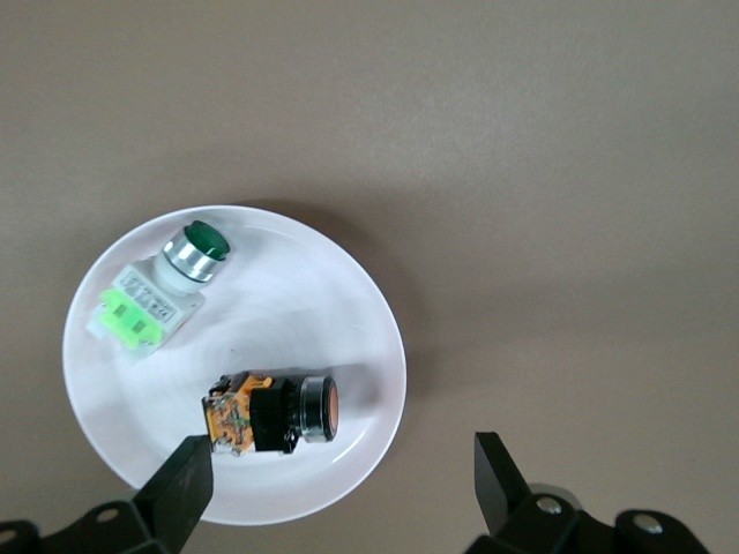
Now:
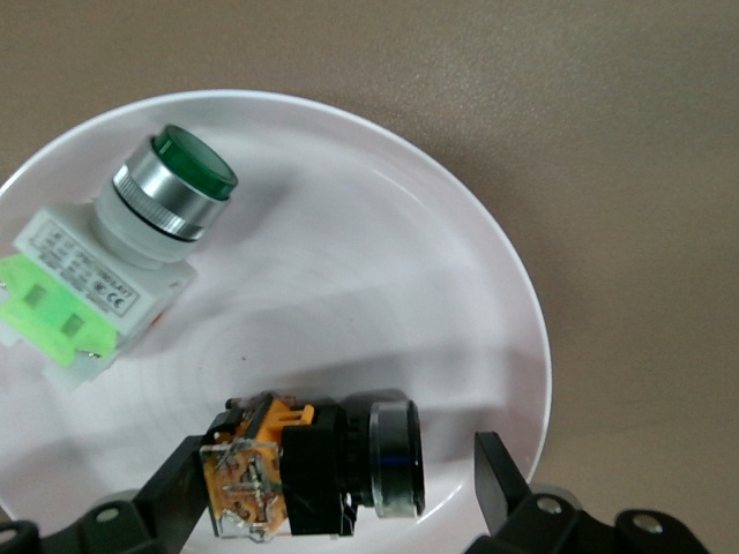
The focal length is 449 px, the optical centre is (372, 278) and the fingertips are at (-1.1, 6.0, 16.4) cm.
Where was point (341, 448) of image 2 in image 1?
[285, 400]
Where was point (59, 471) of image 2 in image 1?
[116, 417]
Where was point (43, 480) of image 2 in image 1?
[107, 421]
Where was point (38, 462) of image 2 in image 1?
[105, 410]
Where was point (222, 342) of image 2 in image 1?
[219, 339]
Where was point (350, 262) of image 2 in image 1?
[296, 294]
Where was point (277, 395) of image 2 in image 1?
[251, 373]
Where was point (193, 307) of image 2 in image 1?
[203, 318]
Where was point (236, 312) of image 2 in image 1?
[228, 322]
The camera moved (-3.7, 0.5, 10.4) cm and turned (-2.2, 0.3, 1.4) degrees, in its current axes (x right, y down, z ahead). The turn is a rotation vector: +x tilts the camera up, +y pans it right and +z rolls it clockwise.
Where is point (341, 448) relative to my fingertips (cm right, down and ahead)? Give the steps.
In image 1: (285, 400)
Lens distortion: small
With the camera's turn undone = (285, 400) rotated by (2.2, -0.3, -1.4) degrees = (286, 384)
Disparity in y = 384 - 448 = -64 px
Pixels from centre = 384 - 278 = 106 px
Depth = (focal length × move down - pixels from centre × move ahead) / disparity = (449 × 0.5 - 106 × 10.4) / (-64) = (224.5 - 1102.4) / (-64) = -877.9 / (-64) = 13.7 cm
Right of the camera = (x - centre x) × depth / focal length = (341 - 372) × 13.7 / 449 = -0.9 cm
Down from the camera = (y - centre y) × depth / focal length = (448 - 278) × 13.7 / 449 = 5.2 cm
From the fingertips = (right, down, depth) - fingertips = (-0.9, 5.2, 13.7) - (-1.1, 6.0, 16.4) = (0.2, -0.8, -2.7) cm
Would closing now pinch that exact spot? maybe
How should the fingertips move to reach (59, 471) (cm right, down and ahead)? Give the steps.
In image 1: (116, 417)
Lens distortion: small
With the camera's turn undone = (116, 417) rotated by (2.2, -0.3, -1.4) degrees = (119, 405)
Disparity in y = 405 - 471 = -66 px
Pixels from centre = 405 - 278 = 127 px
Depth = (focal length × move down - pixels from centre × move ahead) / disparity = (449 × 0.5 - 127 × 10.4) / (-66) = (224.5 - 1320.8) / (-66) = -1096.3 / (-66) = 16.6 cm
Right of the camera ≈ -11.7 cm
Down from the camera ≈ 7.3 cm
From the fingertips = (right, down, depth) - fingertips = (-11.7, 7.3, 16.6) - (-1.1, 6.0, 16.4) = (-10.6, 1.3, 0.2) cm
Would closing now pinch that exact spot? no
